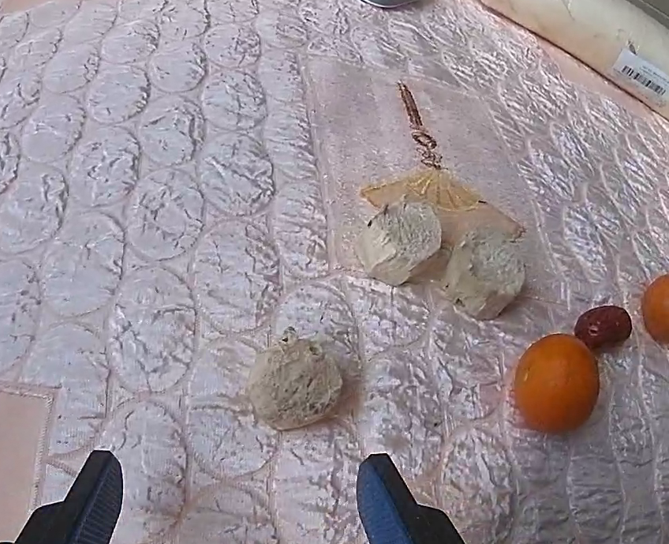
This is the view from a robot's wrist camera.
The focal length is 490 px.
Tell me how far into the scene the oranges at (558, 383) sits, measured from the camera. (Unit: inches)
5.7 in.

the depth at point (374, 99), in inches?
9.3 in.

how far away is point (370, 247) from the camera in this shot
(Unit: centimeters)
17.5 cm.

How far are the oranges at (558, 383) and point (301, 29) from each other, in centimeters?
22.5 cm.

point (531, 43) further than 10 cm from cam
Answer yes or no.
Yes.

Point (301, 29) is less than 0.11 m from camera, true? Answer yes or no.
No.

